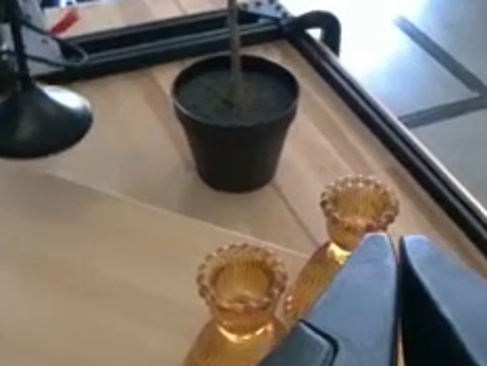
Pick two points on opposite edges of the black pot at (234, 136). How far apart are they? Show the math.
Actual span ≈ 9.8 cm
Edges: (180, 120), (288, 127)
Span in pixels = √((288 - 180)² + (127 - 120)²) = 108 px
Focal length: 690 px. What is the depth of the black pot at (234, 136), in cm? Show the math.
Depth = focal length · actual span / span in pixels = 690 · 9.8 / 108 = 62.6 cm
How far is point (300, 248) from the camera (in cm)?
62.9
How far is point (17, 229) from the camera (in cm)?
42.1
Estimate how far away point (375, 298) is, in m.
0.082
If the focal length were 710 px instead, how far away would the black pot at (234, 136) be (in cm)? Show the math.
Depth = focal length · actual span / span in pixels = 710 · 9.8 / 108 = 64.4 cm
